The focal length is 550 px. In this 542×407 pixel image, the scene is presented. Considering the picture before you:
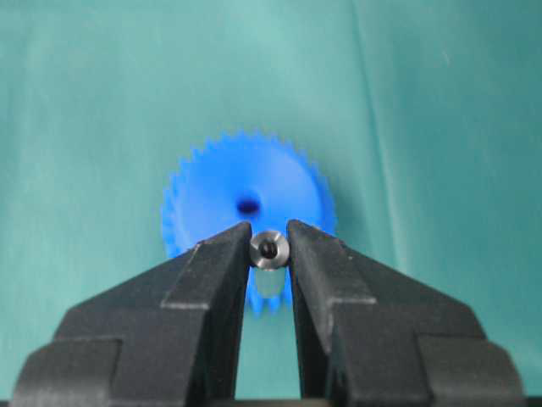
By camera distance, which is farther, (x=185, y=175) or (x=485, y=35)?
(x=485, y=35)

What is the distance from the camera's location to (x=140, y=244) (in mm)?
310

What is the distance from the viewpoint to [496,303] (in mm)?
307

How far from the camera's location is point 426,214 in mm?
320

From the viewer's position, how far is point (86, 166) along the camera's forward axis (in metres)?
0.323

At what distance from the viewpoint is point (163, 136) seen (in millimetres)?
329

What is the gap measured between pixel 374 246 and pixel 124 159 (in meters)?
0.154

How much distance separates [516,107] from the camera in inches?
13.39

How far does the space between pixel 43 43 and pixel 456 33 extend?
260 mm

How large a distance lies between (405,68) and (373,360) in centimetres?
29.8

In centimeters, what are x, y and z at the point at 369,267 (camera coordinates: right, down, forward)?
(2.0, 1.1, 10.7)

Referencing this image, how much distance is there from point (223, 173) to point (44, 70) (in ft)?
0.478

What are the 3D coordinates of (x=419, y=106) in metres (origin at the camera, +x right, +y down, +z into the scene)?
(0.093, -0.064, 0.337)

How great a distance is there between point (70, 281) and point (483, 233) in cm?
23.5

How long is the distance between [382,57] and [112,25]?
0.560ft

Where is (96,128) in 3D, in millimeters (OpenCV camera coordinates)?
(-102, -50, 329)

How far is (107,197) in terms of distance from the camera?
0.318 meters

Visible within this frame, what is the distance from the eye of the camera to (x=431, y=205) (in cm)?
32.2

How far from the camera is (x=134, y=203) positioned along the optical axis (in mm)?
317
